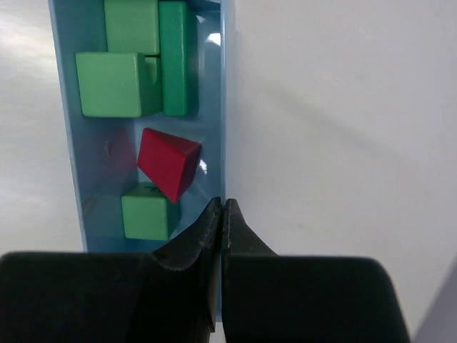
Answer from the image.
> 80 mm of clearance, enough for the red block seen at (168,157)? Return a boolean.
True
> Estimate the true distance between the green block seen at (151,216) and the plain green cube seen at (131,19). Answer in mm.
107
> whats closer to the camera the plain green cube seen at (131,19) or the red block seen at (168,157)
plain green cube
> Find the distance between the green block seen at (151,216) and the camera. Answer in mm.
170
